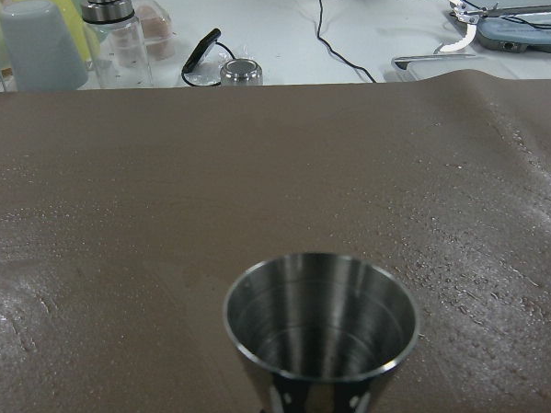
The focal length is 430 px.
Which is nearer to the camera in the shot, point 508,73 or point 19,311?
point 19,311

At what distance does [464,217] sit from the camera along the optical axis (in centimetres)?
29.4

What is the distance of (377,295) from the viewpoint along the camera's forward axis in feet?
0.512

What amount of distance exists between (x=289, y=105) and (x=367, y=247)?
0.594 ft

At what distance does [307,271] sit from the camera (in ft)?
0.536

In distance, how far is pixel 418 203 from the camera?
11.95 inches

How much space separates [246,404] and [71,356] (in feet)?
0.309

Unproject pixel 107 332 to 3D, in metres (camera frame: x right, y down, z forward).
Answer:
(-0.090, 0.067, 0.230)

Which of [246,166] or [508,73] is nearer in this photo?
[246,166]

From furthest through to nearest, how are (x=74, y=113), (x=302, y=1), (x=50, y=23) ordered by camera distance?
(x=302, y=1) > (x=50, y=23) > (x=74, y=113)

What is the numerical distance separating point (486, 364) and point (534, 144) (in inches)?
8.73

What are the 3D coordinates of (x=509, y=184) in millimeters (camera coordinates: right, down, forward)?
(175, -17, 319)

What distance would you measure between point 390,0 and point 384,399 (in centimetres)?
91.2

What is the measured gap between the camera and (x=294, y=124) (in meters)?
0.376

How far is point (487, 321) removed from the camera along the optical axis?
0.235m

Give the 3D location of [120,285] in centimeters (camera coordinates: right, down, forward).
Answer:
(-9.1, 4.6, 25.2)

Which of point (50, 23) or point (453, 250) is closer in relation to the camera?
point (453, 250)

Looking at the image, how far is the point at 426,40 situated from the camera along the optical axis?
2.495 ft

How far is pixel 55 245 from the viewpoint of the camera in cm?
27.4

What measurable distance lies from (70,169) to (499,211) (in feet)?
1.041

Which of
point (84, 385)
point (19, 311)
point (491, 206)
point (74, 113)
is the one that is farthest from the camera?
point (74, 113)

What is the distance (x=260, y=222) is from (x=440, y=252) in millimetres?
117

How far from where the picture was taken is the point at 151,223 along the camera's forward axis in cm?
28.9
